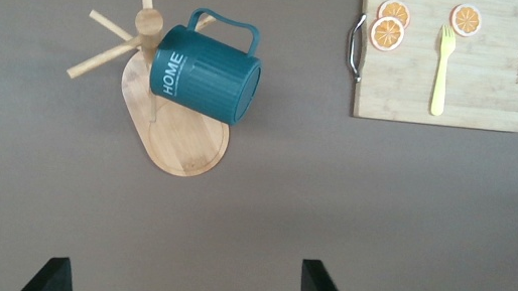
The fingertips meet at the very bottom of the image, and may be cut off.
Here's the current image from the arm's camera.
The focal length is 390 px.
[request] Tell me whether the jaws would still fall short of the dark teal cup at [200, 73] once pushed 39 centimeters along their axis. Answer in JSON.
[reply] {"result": false}
